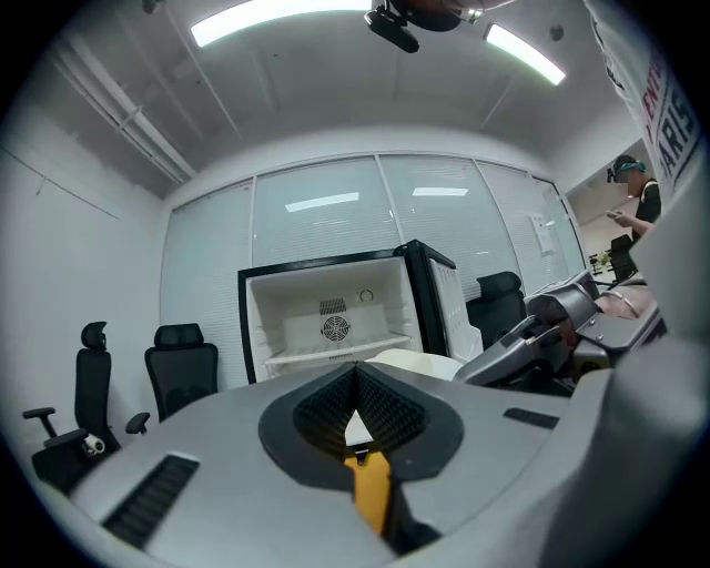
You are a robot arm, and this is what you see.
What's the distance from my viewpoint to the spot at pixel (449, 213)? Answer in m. approx. 1.192m
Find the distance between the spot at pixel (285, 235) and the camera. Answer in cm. approx. 110.9cm
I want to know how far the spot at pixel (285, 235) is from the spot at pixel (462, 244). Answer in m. approx. 1.312m
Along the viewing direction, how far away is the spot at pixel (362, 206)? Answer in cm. approx. 117.3cm
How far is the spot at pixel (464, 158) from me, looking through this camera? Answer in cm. approx. 134.3cm
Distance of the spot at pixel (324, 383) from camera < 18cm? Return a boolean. true
